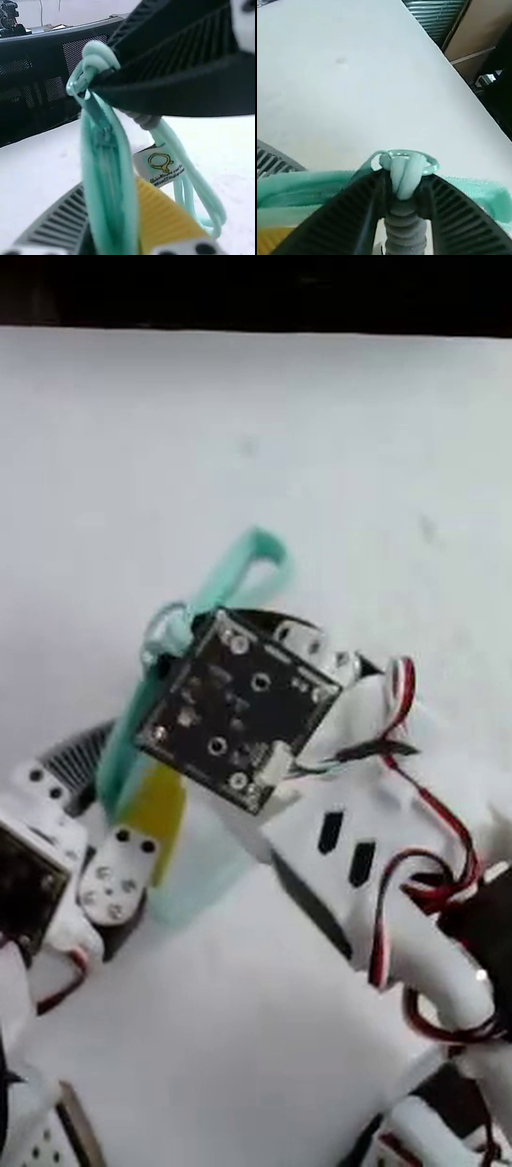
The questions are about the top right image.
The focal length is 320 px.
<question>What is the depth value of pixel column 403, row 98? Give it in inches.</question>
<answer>18.2 inches</answer>
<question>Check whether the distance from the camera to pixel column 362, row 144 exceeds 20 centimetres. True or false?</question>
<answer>True</answer>
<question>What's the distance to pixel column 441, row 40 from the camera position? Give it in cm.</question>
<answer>117.1 centimetres</answer>
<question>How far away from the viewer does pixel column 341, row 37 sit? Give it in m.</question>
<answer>0.480 metres</answer>
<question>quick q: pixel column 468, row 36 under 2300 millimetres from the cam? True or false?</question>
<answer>True</answer>
